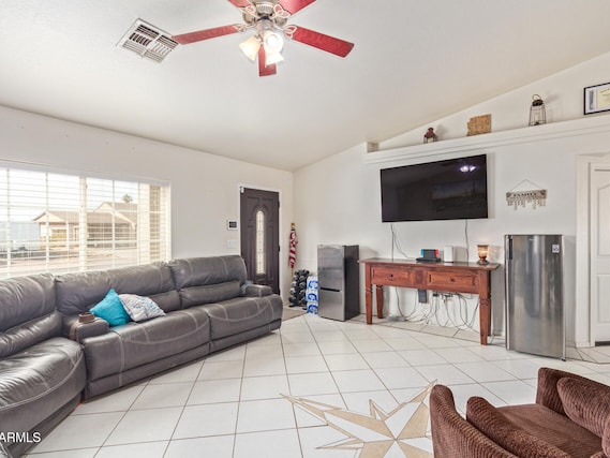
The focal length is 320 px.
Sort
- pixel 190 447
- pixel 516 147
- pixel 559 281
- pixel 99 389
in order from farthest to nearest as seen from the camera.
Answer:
pixel 516 147 → pixel 559 281 → pixel 99 389 → pixel 190 447

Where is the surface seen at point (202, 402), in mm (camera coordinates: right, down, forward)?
(-795, 1342, 2480)

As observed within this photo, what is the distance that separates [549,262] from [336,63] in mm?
2878

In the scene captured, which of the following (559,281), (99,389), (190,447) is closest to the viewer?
(190,447)

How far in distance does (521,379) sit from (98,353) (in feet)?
11.6

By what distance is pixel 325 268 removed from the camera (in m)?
4.85

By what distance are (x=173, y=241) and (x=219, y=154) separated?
4.77 feet

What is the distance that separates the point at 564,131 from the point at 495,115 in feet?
2.52

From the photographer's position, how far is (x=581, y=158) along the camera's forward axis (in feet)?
11.3

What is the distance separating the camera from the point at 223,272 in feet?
13.8

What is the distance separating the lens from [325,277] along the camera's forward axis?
15.9ft

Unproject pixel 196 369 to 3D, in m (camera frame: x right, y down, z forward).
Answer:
(-1.03, 1.34, 3.07)

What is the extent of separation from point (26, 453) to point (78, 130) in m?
2.82

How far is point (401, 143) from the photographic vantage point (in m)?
4.76

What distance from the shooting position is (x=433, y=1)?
2279 mm

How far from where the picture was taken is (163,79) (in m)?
2.79

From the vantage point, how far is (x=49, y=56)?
232 cm

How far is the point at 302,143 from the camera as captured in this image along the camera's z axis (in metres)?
4.73

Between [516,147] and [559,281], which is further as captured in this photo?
[516,147]

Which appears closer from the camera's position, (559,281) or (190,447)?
(190,447)

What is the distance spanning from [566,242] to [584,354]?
117 centimetres

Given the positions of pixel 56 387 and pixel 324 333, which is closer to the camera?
pixel 56 387

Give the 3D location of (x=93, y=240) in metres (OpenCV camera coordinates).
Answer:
(-2.30, 0.13, 3.50)
